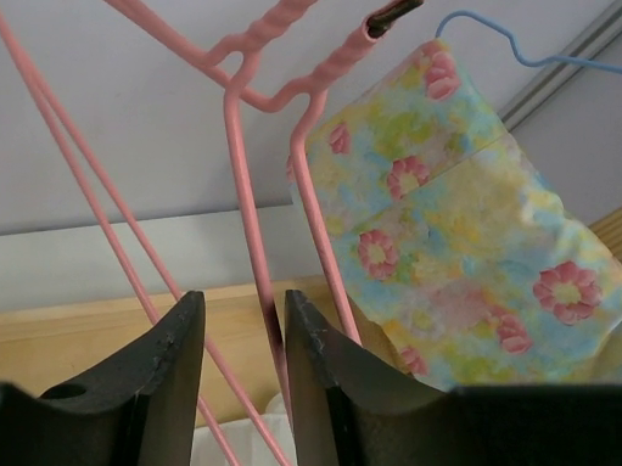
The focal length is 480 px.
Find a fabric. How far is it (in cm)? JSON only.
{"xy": [492, 288], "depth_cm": 40.2}
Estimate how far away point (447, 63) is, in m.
0.368
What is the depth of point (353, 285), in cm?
48.8
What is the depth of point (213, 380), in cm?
55.9
